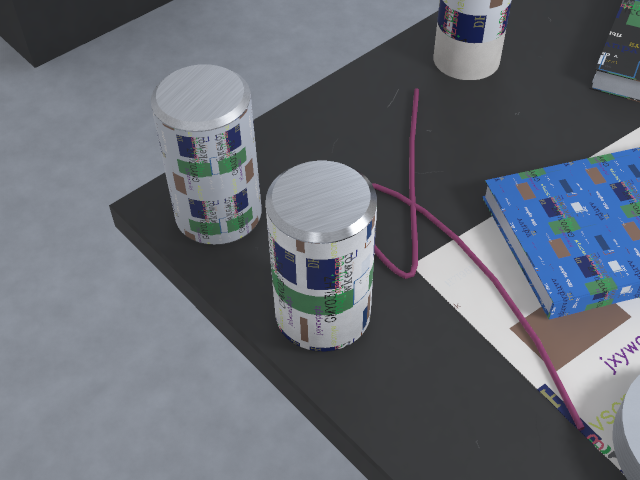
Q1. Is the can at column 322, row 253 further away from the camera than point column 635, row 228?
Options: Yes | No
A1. No

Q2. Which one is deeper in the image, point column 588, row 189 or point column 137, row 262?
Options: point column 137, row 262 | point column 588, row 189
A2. point column 137, row 262

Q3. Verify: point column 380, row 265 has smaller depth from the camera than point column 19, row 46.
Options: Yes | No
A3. Yes

